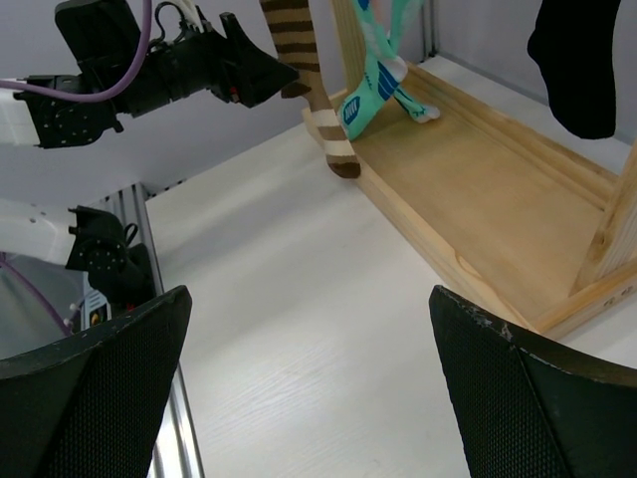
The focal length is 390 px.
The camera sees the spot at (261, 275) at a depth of 22.6 in.
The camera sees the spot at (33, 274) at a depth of 28.1 in.
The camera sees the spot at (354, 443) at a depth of 15.6 in.
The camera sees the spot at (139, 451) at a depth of 4.2 in.
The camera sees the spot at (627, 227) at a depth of 13.1 in.
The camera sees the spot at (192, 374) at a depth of 19.5 in.
